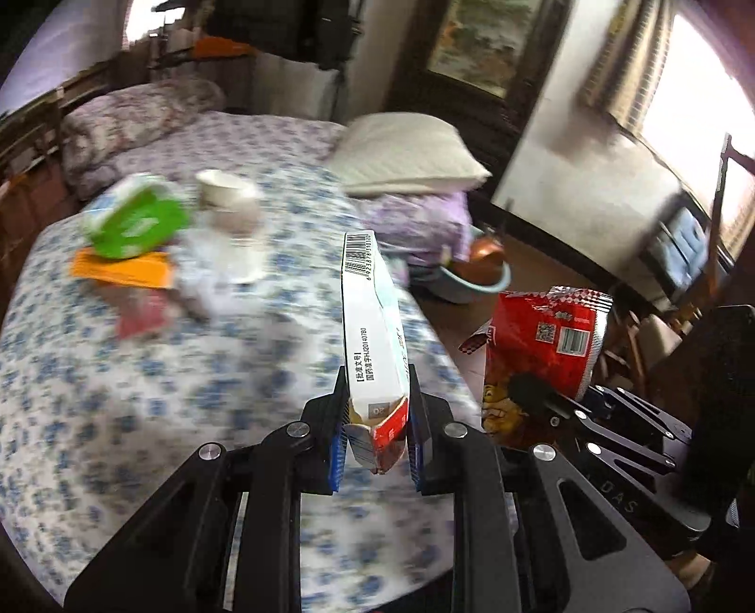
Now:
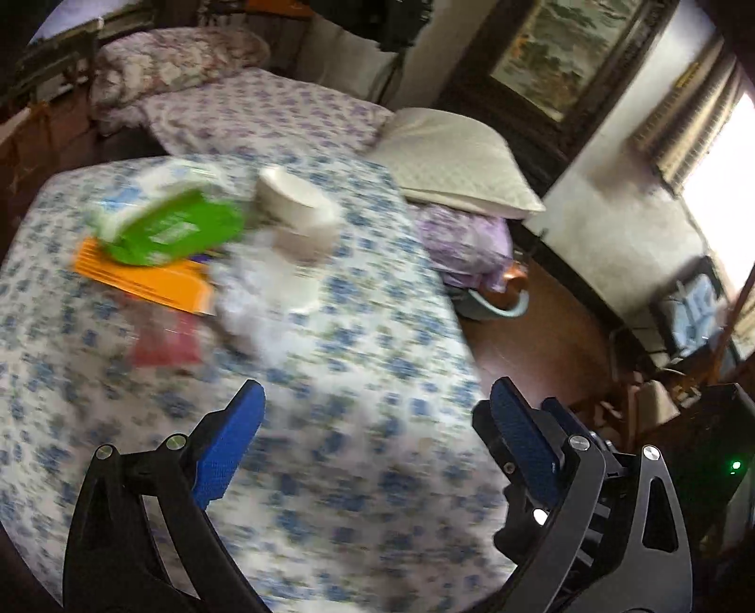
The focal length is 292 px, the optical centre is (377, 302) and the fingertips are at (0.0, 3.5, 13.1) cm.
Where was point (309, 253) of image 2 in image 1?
[239, 225]
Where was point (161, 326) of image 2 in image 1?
[136, 303]
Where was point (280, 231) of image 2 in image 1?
[215, 212]
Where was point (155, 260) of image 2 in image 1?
[129, 252]
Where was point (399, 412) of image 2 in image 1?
[339, 350]
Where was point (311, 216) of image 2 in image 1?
[234, 194]
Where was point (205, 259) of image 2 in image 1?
[165, 247]
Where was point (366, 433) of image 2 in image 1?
[309, 370]
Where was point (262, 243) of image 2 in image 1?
[203, 224]
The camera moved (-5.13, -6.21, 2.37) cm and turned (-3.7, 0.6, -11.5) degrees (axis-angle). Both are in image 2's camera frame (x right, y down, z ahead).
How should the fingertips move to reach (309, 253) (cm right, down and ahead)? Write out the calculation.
In image 1: (239, 225)
Lens distortion: too large to triangulate
Depth by eye ≈ 17.2 cm
Right of the camera = (x − centre x) × depth ÷ focal length = (309 − 377) × 17.2 ÷ 292 = -4.0 cm
Down from the camera = (y − centre y) × depth ÷ focal length = (253 − 302) × 17.2 ÷ 292 = -2.9 cm
Offset = (right, down, depth) − fingertips = (-4.0, -2.9, 17.2) − (0.0, 3.5, 13.1) = (-4.0, -6.4, 4.1) cm
Would the fingertips close on that exact spot? no
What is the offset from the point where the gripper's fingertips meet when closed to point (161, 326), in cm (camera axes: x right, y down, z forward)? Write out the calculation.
In image 1: (136, 303)
Lens distortion: too large to triangulate
Depth by eye ≈ 13.5 cm
Right of the camera ≈ -12.6 cm
Down from the camera ≈ 1.4 cm
Offset = (right, down, depth) − fingertips = (-12.6, 1.4, 13.5) − (0.0, 3.5, 13.1) = (-12.6, -2.1, 0.4) cm
Would the fingertips close on that exact spot? no
